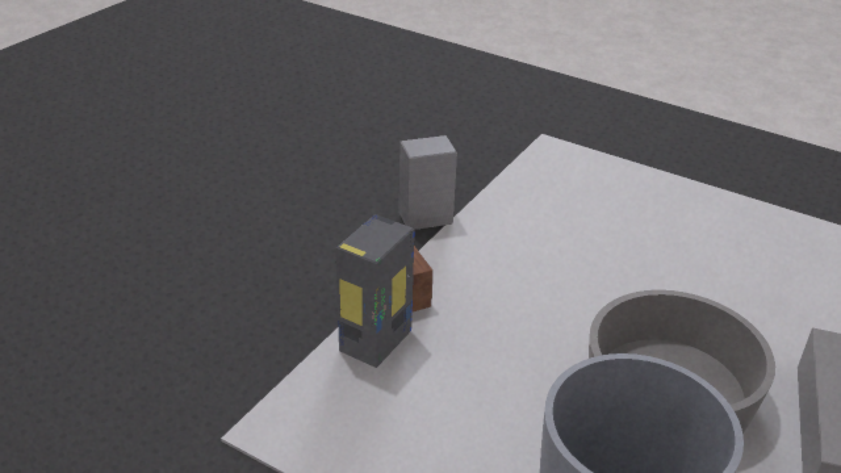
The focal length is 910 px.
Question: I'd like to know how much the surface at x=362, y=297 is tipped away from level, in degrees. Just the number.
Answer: 90

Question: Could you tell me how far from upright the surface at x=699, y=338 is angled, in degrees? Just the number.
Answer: 8

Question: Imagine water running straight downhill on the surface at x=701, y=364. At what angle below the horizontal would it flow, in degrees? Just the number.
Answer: 0

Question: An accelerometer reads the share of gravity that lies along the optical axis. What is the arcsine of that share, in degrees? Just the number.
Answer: 36

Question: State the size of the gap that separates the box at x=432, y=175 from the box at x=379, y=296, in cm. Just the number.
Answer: 8.8

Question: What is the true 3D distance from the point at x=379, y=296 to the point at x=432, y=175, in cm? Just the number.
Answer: 13.6

